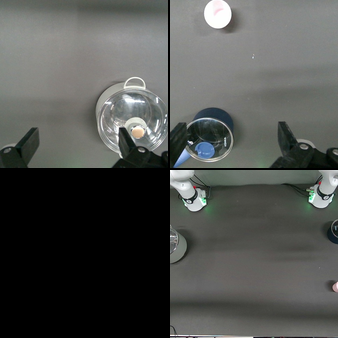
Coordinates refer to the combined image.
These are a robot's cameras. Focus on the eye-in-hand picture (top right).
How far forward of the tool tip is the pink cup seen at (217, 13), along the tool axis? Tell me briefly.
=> 31.9 centimetres.
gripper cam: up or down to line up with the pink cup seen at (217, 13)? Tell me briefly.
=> Nudge it up.
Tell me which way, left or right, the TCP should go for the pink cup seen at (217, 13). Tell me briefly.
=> From what I can see, left.
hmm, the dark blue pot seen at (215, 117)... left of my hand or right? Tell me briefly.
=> left
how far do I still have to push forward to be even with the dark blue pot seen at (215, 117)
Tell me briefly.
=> The dark blue pot seen at (215, 117) is 36.1 centimetres ahead.
